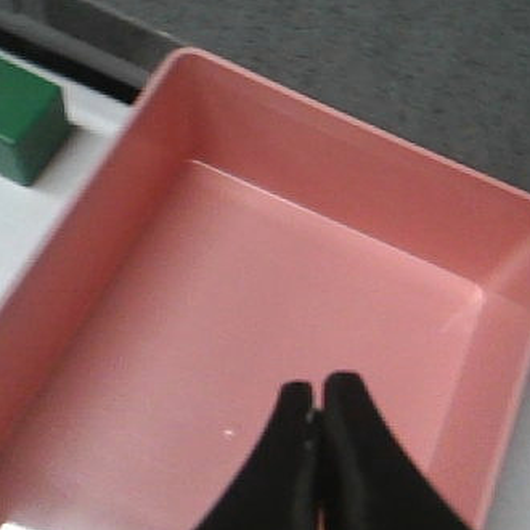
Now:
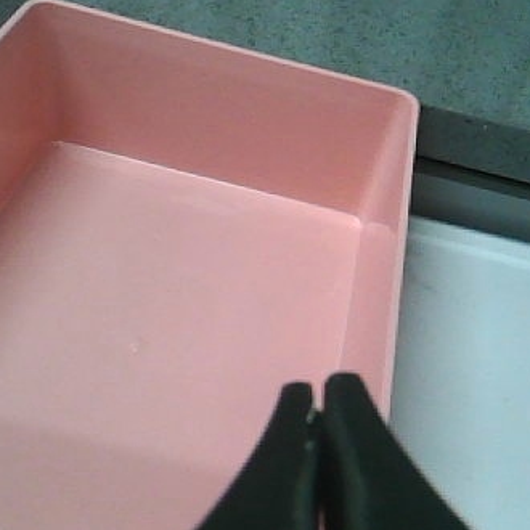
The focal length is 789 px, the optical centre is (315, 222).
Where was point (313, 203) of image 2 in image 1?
[441, 265]
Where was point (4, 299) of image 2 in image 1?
[125, 361]
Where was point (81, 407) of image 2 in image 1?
[181, 495]
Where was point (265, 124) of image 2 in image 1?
[403, 200]
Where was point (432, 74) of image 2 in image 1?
out of view
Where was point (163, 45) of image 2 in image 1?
[307, 118]
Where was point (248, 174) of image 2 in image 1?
[378, 229]
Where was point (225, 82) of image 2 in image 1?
[367, 161]
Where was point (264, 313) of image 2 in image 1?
hidden
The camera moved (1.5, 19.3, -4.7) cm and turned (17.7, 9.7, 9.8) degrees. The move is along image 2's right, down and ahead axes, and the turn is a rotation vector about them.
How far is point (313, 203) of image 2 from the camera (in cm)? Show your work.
In image 1: (441, 265)
Lens distortion: small
With the camera's turn undone = (441, 265) rotated by (-17.7, -9.7, -9.8) degrees = (337, 507)
Parallax in y = 507 - 203 = 304 px
Pixels from centre = 507 - 222 = 285 px
Depth = (focal length · move down - pixels from centre · move ahead) / parallax = (789 · 19.3 - 285 · (-4.7)) / 304 = (15227.7 - (-1339.5)) / 304 = 16567.2 / 304 = 54.5 cm
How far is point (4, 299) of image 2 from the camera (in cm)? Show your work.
In image 1: (125, 361)
Lens distortion: small
With the camera's turn undone = (125, 361) rotated by (-17.7, -9.7, -9.8) degrees = (-3, 704)
Parallax in y = 704 - 299 = 405 px
Pixels from centre = 704 - 222 = 482 px
Depth = (focal length · move down - pixels from centre · move ahead) / parallax = (789 · 19.3 - 482 · (-4.7)) / 405 = (15227.7 - (-2265.4)) / 405 = 17493.1 / 405 = 43.2 cm
